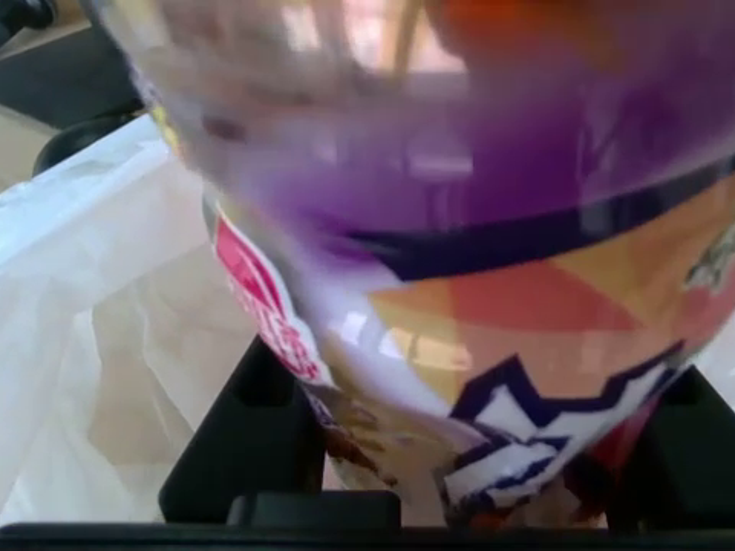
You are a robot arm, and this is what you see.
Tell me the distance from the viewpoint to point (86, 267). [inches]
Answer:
around 6.7 in
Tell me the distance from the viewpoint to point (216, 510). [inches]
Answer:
around 2.6 in
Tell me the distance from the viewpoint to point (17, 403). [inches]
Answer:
around 6.4 in
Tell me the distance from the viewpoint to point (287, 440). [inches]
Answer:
around 3.0 in
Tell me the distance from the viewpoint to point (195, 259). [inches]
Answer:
around 8.1 in
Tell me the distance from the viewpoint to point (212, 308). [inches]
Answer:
around 8.5 in
